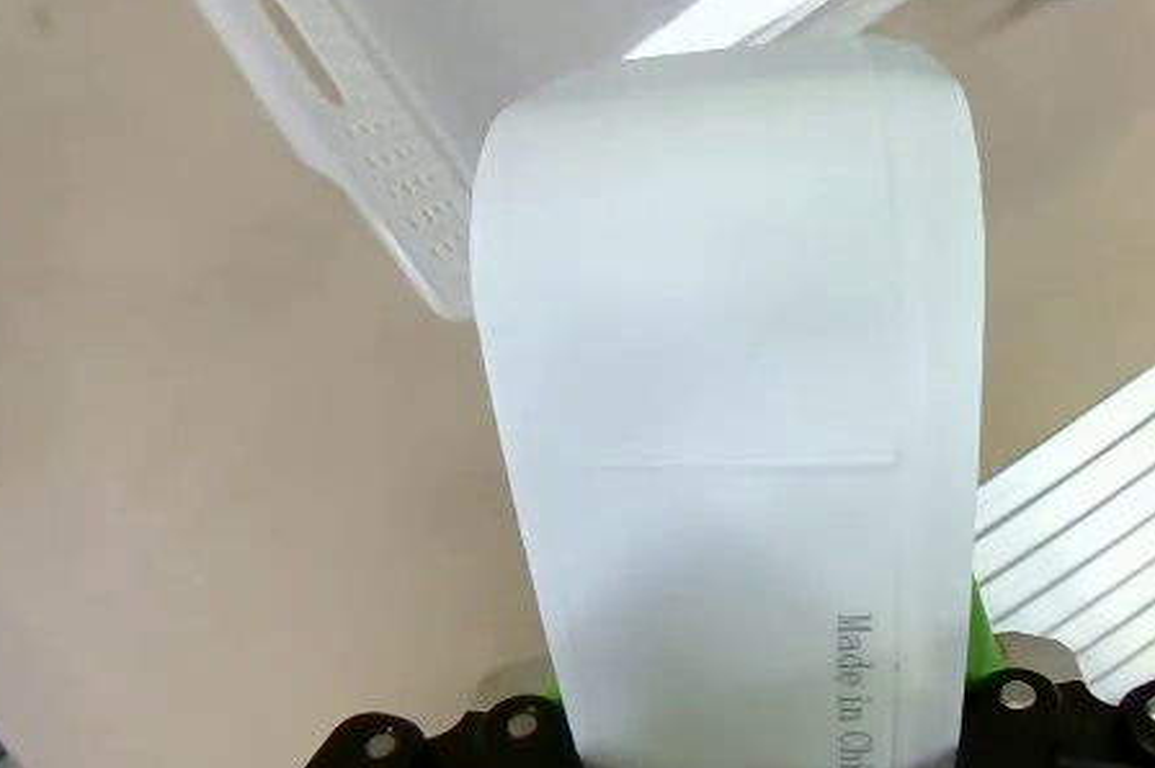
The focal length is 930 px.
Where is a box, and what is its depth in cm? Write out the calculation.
Location: (730, 457)
Edges: (509, 478), (978, 478)
Apparent size = 978 − 509 = 469 px
True size ≈ 4.6 cm
Distance from the camera = focal length × true size ÷ apparent size = 930 × 4.6 ÷ 469 = 9.1 cm
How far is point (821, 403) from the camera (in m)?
0.086
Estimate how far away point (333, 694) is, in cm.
41.3
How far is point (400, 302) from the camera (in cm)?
36.8
